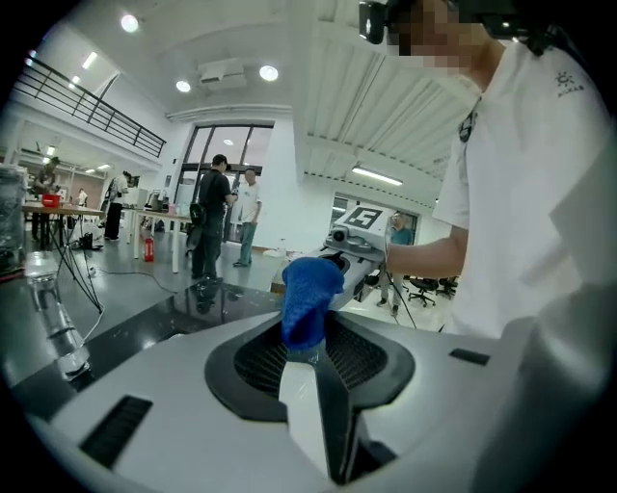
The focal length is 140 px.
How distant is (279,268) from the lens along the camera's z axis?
10.790 feet

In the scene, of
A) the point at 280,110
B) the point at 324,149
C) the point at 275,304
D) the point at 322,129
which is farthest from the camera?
the point at 280,110

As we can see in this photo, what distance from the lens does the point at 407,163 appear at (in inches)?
102.49

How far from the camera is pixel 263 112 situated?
13.484ft

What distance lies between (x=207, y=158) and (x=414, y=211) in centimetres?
826.1

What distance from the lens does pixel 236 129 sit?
4508mm

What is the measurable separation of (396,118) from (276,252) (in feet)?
14.039

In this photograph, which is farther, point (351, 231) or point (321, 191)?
point (321, 191)

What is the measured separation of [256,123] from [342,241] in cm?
654.7

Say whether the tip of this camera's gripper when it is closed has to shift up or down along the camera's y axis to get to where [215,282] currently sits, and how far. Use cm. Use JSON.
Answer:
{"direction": "down", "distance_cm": 10.1}

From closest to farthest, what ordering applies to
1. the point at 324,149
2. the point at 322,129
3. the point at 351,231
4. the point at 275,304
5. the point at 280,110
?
the point at 351,231, the point at 275,304, the point at 322,129, the point at 324,149, the point at 280,110

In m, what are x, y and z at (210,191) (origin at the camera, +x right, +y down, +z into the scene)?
(-1.131, -0.601, 1.436)

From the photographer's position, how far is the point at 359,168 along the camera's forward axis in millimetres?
2762

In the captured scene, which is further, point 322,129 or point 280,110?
point 280,110

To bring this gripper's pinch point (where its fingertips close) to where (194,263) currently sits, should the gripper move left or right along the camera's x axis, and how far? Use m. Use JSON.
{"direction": "left", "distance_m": 1.455}

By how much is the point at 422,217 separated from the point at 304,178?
15.527ft

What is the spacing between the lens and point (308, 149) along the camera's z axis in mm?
2915

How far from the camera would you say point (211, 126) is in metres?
4.350

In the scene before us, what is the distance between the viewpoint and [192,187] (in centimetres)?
455.5

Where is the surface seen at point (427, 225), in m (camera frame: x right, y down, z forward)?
(4.731, -0.698, 4.862)

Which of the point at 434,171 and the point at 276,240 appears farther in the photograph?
the point at 276,240

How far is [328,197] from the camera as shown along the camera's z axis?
468.6 cm

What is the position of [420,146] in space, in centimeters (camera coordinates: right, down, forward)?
(198.2, -171.8, 192.0)

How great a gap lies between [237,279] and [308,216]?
3156mm

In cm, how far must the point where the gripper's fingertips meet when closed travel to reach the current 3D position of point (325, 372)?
22.3

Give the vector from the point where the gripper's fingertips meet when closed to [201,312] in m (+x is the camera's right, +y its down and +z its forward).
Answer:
(-0.298, 0.133, 0.206)

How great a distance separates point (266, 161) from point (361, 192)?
11.065 ft
